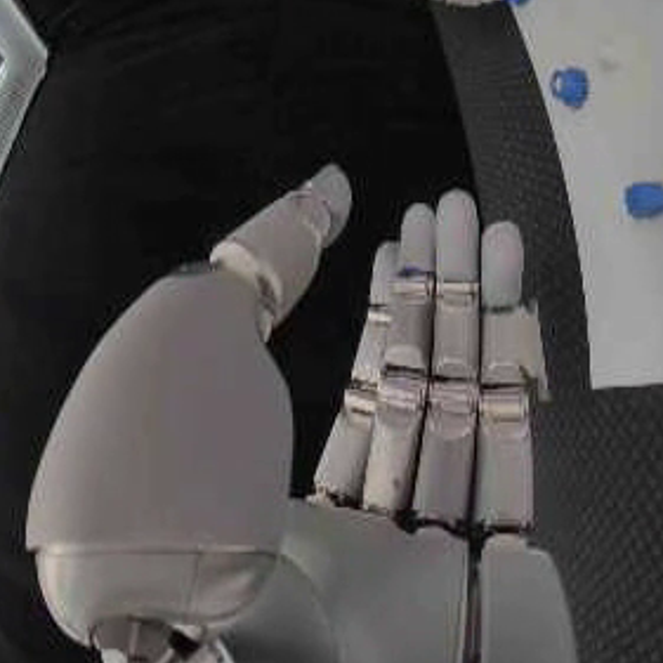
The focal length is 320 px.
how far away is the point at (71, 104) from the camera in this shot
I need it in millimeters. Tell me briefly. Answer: 929 millimetres, roughly.
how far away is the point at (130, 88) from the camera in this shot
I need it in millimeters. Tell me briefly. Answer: 890 millimetres, roughly.
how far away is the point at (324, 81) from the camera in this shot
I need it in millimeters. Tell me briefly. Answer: 808 millimetres, roughly.
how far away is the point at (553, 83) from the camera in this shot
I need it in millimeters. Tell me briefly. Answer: 189 millimetres, roughly.
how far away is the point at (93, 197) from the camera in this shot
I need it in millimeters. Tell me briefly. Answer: 802 millimetres, roughly.
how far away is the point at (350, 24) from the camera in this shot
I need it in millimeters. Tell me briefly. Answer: 852 millimetres, roughly.
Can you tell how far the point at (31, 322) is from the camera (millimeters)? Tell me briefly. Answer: Roughly 729 millimetres from the viewpoint.
